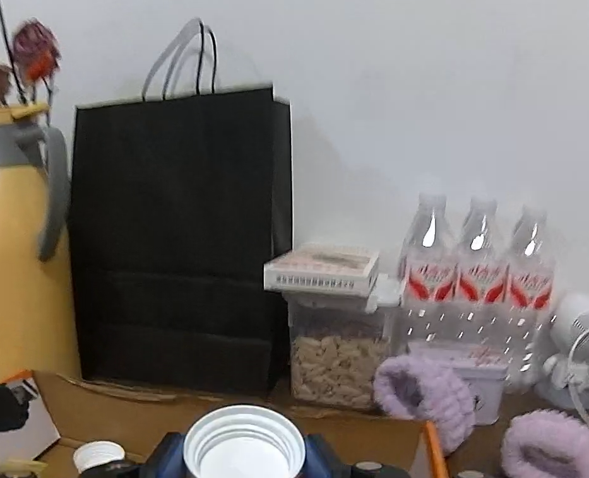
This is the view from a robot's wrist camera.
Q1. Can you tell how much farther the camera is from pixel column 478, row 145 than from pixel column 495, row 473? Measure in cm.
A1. Around 19.6 centimeters

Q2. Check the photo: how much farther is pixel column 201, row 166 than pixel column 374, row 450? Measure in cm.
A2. Around 18.4 centimeters

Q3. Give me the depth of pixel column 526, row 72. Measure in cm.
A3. Around 51.3 centimeters

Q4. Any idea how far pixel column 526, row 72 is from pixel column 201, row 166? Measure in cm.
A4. Around 41.2 centimeters

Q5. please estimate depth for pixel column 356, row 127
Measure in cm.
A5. Around 55.7 centimeters

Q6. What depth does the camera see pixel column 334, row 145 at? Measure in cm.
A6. Around 56.4 centimeters

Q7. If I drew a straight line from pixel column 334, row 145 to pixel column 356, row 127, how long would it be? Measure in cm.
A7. Around 3.5 centimeters

